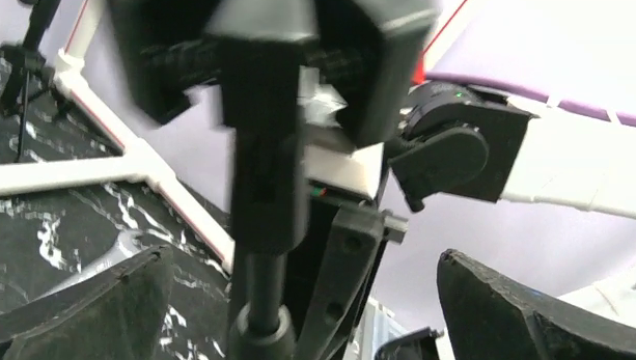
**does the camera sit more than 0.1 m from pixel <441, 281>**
yep

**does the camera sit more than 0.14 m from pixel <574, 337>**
nope

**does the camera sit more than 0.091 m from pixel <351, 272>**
yep

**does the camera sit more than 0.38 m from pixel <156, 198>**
yep

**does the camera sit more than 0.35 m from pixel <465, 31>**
yep

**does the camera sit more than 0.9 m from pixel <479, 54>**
nope

